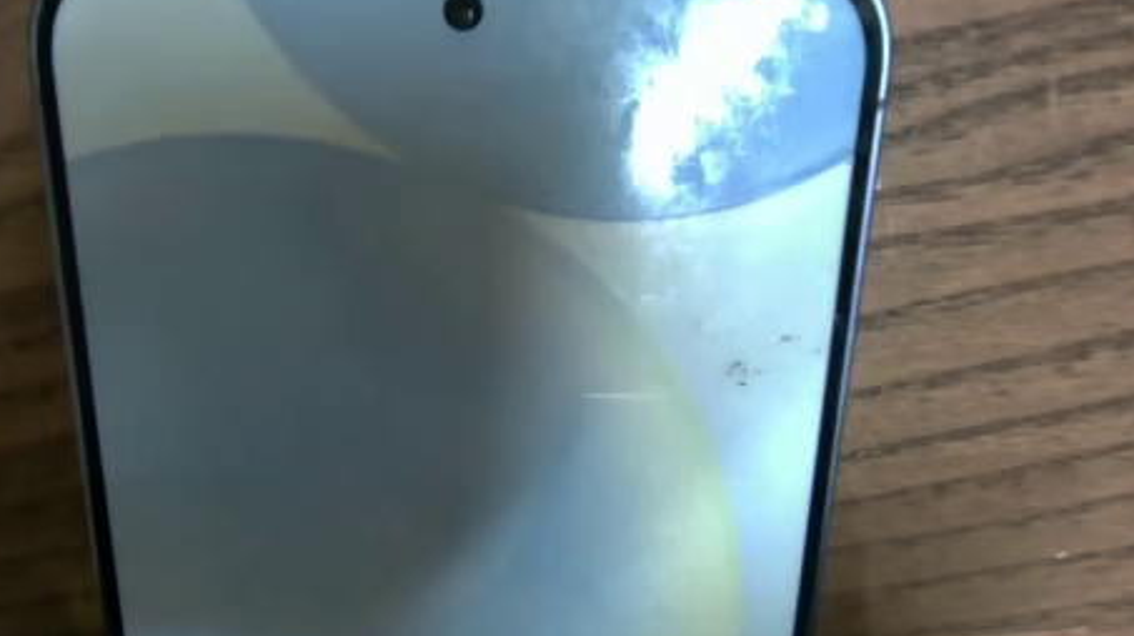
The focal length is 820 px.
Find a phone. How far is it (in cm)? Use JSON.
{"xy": [461, 221], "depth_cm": 7.7}
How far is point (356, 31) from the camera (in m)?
0.072
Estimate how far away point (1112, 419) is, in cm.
9.2
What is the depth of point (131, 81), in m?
0.072
